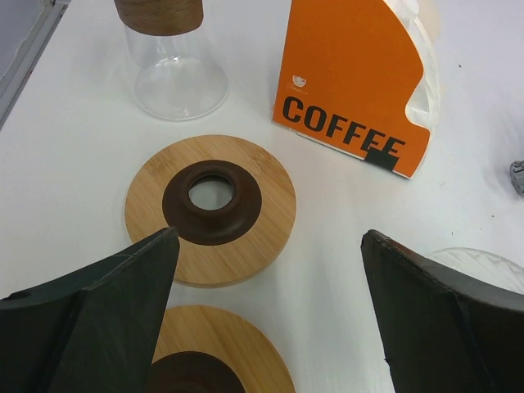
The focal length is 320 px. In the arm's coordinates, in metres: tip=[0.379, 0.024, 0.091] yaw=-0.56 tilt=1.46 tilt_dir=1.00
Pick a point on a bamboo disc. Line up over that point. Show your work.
Bamboo disc: at (248, 172)
Spot straight below the gripper: (261, 288)
Gap right in the image ~ -0.012 m
Gap up in the image ~ 0.081 m
Image right, in the arm's axes = (cos(yaw), sin(yaw)) = (cos(-0.56), sin(-0.56)) = (0.847, -0.531)
Image up, in the arm's axes = (-sin(yaw), cos(yaw)) = (0.531, 0.847)
Move = gap right * image right + gap up * image up = -0.012 * (0.847, -0.531) + 0.081 * (0.531, 0.847) = (0.033, 0.075) m
Goal = tip + move = (0.379, 0.024) + (0.033, 0.075) = (0.412, 0.099) m
Length of the move = sqrt(0.033**2 + 0.075**2) = 0.082 m
Lined up to begin with (within 0.02 m)? 0.082 >= 0.02, so no
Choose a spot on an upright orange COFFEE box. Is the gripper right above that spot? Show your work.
Upright orange COFFEE box: at (352, 83)
Spot straight below the gripper: (261, 288)
Gap right in the image ~ 0.058 m
Gap up in the image ~ 0.122 m
Image right, in the arm's axes = (cos(yaw), sin(yaw)) = (cos(-0.56), sin(-0.56)) = (0.847, -0.531)
Image up, in the arm's axes = (-sin(yaw), cos(yaw)) = (0.531, 0.847)
Move = gap right * image right + gap up * image up = 0.058 * (0.847, -0.531) + 0.122 * (0.531, 0.847) = (0.114, 0.073) m
Goal = tip + move = (0.379, 0.024) + (0.114, 0.073) = (0.493, 0.097) m
Length of the move = sqrt(0.114**2 + 0.073**2) = 0.135 m
Lined up (within 0.02 m)? 0.135 >= 0.02, so no
